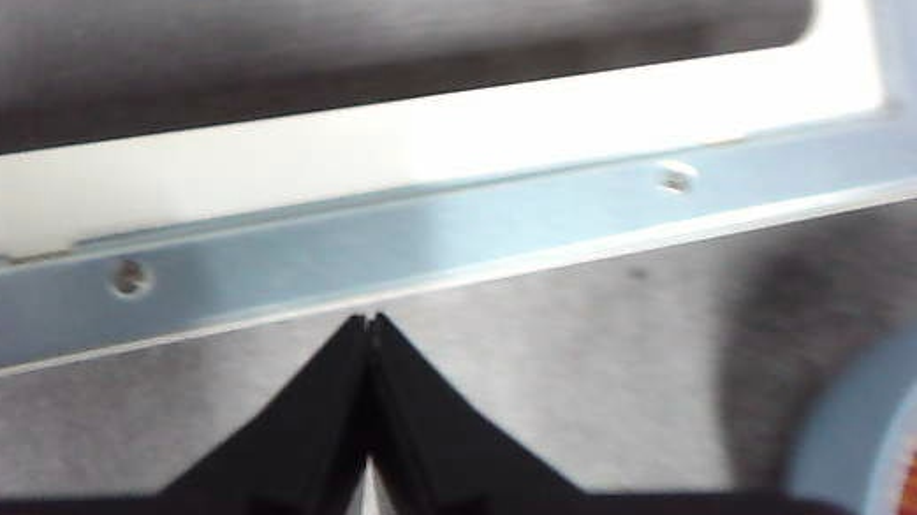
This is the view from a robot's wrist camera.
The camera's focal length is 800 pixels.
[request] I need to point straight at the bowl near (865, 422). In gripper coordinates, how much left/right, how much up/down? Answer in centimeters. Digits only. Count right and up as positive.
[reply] (12.0, -5.3)
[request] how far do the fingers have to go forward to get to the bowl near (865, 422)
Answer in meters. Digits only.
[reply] 0.057
